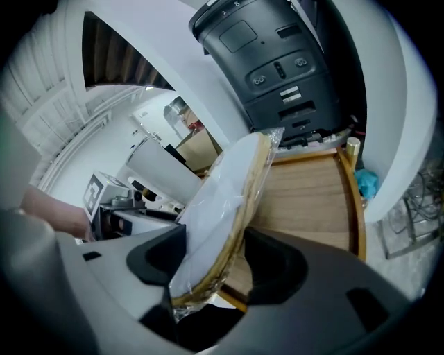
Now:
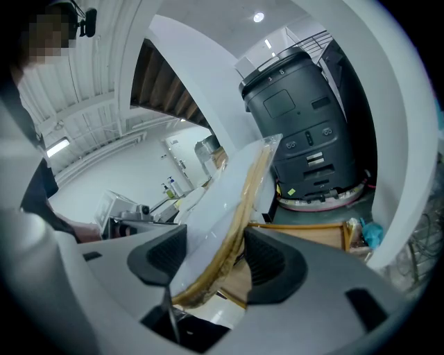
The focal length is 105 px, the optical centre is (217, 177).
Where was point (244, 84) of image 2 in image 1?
[194, 23]
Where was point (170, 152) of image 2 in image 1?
[142, 127]
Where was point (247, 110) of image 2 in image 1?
[205, 52]
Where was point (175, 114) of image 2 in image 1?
[137, 83]
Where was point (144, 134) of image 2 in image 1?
[109, 113]
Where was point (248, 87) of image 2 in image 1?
[200, 25]
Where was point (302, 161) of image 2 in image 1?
[276, 99]
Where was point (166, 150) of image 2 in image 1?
[136, 125]
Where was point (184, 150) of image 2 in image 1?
[156, 121]
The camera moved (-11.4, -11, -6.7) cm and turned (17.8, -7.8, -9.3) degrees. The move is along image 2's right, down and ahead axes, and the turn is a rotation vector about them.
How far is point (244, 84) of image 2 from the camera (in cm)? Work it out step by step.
Match in image 1: (194, 23)
Lens distortion: too large to triangulate
Depth ≈ 49.5 cm
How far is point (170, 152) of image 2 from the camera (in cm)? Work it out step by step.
Match in image 1: (142, 127)
Lens distortion: too large to triangulate
Depth ≈ 320.8 cm
